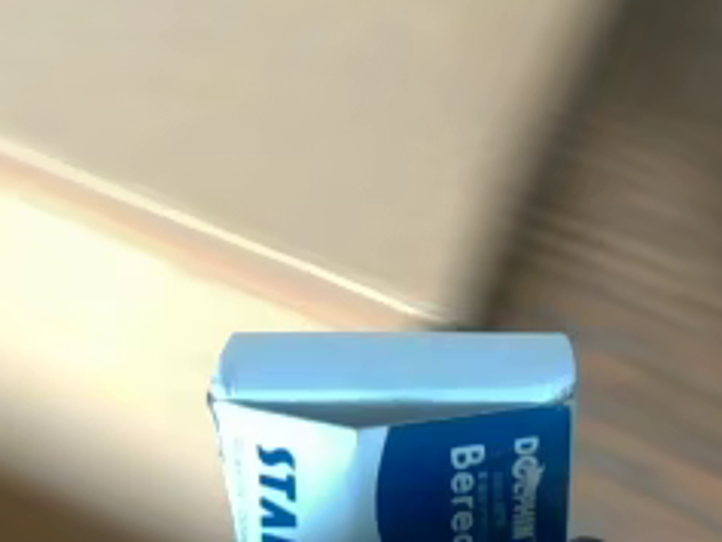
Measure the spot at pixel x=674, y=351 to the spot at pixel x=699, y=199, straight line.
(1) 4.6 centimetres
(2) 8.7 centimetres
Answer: 1
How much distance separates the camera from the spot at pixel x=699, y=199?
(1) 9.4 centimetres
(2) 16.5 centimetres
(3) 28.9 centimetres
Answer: 3
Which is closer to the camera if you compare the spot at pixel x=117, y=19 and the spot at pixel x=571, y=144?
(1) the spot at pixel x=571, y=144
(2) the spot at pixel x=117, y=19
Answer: 2
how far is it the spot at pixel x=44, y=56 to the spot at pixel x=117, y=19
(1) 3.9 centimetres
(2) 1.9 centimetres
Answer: 2
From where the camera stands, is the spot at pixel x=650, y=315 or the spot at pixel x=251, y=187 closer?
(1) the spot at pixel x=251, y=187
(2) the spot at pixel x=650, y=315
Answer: 1
